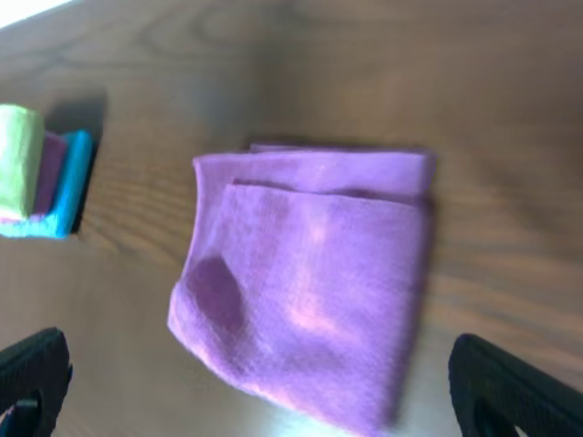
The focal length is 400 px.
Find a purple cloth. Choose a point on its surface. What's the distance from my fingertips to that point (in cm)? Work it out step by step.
Where the fingertips would meet: at (254, 361), depth ~ 9.5 cm
Purple cloth: at (298, 293), depth ~ 24.5 cm
Forward = object depth - fingertip depth = 24.5 - 9.5 = 15.0 cm
Right of the fingertips ~ 2.7 cm
Down from the fingertips ~ 1.3 cm
Distance = sqrt(forward**2 + right**2 + down**2) = sqrt(15.0**2 + 2.7**2 + 1.3**2) = 15.3 cm
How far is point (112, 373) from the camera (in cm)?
35.3
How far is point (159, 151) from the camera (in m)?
0.393
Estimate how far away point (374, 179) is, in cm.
23.6
